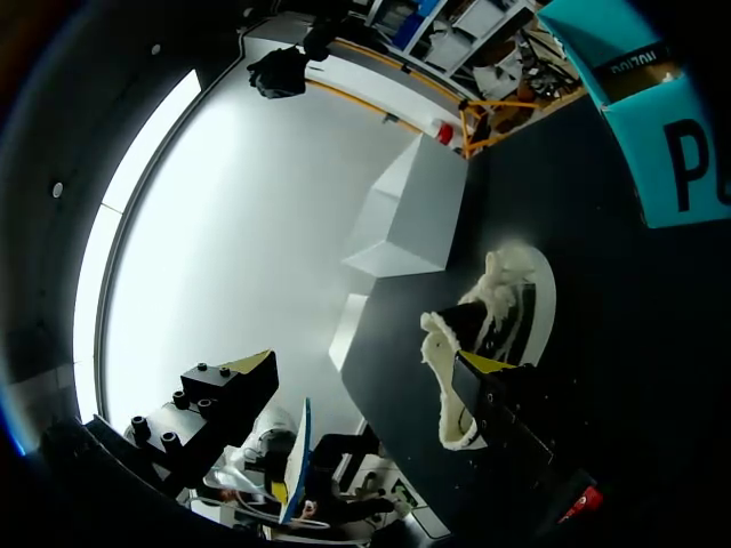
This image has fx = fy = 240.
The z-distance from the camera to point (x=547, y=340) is 20.5 cm.
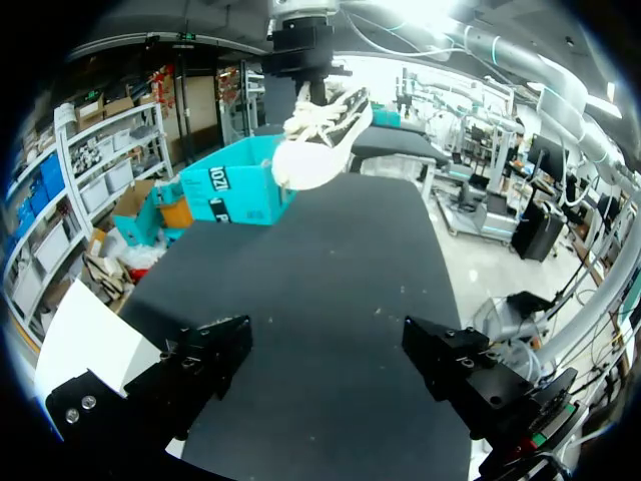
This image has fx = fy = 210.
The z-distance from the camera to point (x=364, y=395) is 22.3 cm.
